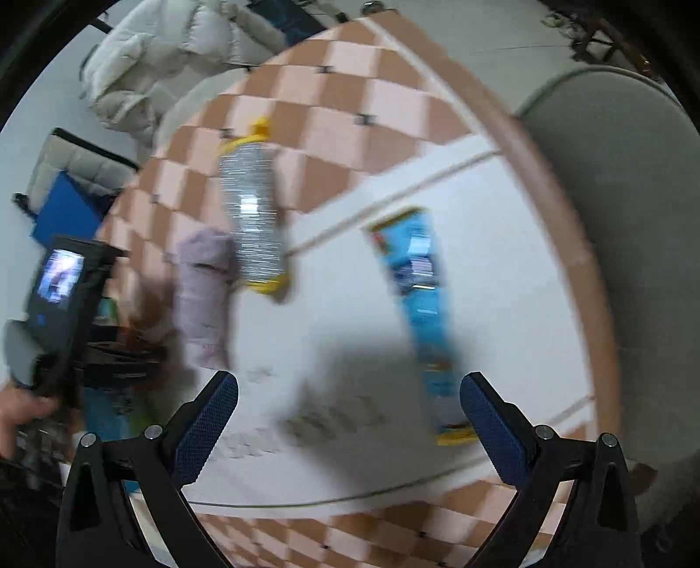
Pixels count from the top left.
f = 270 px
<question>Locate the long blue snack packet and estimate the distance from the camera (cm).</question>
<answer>column 422, row 315, 16.7 cm</answer>
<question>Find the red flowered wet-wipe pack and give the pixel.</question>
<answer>no red flowered wet-wipe pack in this image</answer>
